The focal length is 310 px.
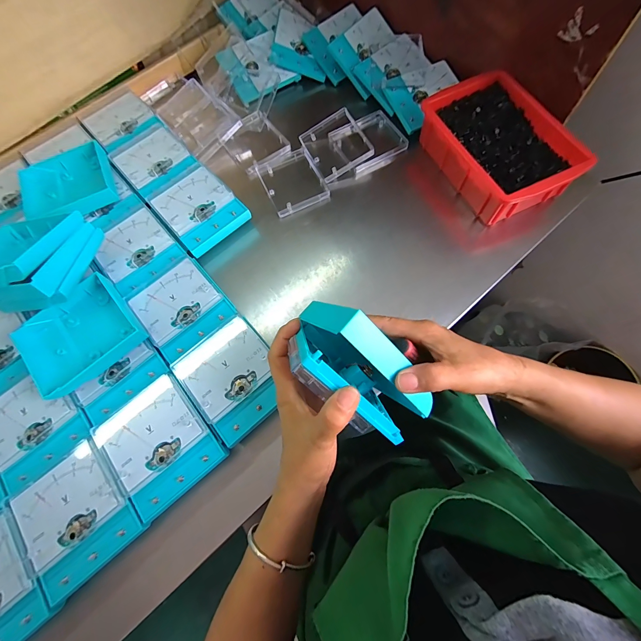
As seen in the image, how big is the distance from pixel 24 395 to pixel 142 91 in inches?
19.93

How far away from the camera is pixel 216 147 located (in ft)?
1.663

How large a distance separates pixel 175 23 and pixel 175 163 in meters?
0.293

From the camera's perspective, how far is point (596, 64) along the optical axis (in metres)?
0.360

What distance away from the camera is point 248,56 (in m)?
0.524

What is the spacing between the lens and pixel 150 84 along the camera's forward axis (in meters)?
0.534

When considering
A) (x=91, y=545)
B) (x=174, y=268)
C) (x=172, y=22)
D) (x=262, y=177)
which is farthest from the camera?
(x=172, y=22)

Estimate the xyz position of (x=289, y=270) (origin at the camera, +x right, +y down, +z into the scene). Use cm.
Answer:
(-4.3, -6.9, 42.8)

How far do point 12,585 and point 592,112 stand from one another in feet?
3.390

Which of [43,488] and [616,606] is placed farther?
[43,488]

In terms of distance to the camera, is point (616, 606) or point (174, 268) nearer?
point (616, 606)

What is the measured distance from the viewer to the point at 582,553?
18.9 centimetres

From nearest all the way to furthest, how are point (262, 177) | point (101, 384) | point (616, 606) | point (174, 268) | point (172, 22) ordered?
point (616, 606), point (101, 384), point (174, 268), point (262, 177), point (172, 22)

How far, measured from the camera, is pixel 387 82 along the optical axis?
1.580ft

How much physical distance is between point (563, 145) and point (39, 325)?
27.03 inches

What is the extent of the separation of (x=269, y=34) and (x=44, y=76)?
366 millimetres

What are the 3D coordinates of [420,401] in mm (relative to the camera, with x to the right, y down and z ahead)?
(84, 67, 259)

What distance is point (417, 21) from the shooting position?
484 mm

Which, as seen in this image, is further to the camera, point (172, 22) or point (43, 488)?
point (172, 22)

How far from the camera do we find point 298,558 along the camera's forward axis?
0.276 metres

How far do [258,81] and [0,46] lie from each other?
0.366 meters

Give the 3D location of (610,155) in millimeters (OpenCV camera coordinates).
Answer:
(551, -314, 591)

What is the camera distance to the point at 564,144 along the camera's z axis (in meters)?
0.401
